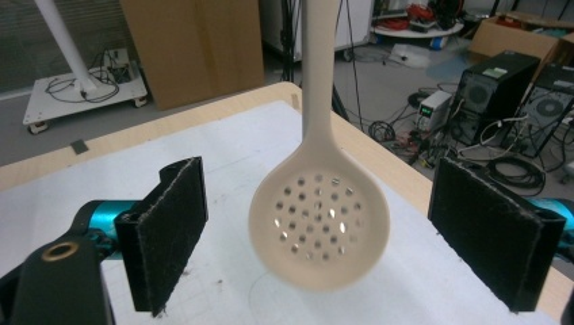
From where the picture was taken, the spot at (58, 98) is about 1.84m away.
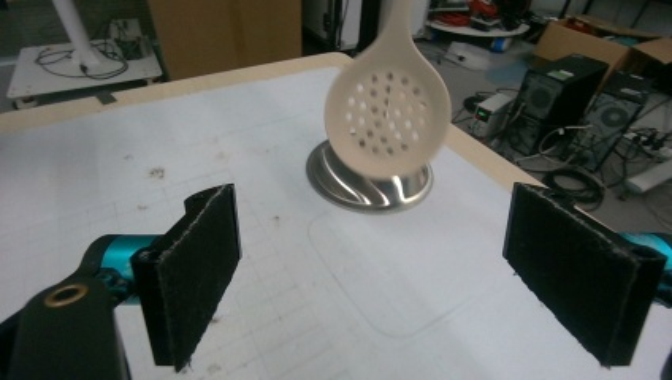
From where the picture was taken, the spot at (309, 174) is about 0.39m away.
